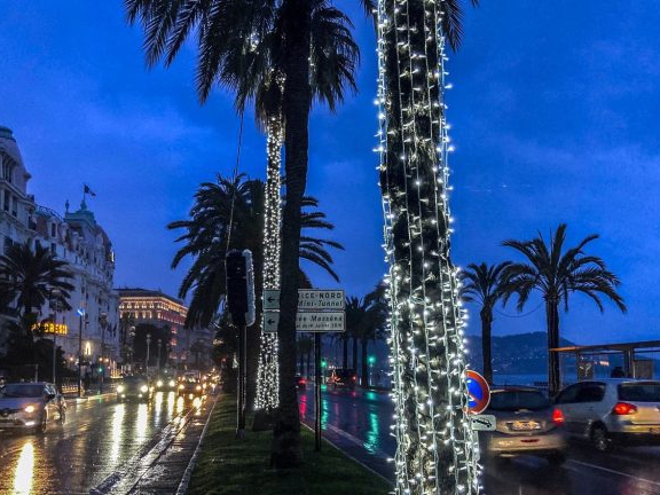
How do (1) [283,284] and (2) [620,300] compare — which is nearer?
(1) [283,284]

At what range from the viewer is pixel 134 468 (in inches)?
566

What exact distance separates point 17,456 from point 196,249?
17.0 meters

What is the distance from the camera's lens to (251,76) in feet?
57.8

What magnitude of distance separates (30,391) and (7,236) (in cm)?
4835

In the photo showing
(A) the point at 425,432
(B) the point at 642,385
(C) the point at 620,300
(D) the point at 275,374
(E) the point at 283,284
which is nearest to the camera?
(A) the point at 425,432

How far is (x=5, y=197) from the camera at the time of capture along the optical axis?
6666 cm

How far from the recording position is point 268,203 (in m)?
21.0

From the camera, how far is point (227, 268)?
16961mm

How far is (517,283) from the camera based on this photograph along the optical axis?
124ft

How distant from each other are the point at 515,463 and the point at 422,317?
11.6 m

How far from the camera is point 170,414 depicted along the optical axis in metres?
33.8

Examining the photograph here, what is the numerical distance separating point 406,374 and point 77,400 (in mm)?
51091

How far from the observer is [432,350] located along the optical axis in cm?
531

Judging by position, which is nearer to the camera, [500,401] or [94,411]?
[500,401]

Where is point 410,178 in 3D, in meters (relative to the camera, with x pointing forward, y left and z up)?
(5.62, -0.62, 0.53)

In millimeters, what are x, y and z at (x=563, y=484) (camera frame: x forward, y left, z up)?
(12557, -4004, -4062)

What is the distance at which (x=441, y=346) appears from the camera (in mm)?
5305

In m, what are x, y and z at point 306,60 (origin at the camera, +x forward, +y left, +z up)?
(13.54, 0.43, 3.46)

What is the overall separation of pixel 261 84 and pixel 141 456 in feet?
31.8

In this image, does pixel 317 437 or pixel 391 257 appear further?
pixel 317 437

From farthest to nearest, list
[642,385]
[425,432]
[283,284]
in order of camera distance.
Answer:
[642,385] > [283,284] > [425,432]

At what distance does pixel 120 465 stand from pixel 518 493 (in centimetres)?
791
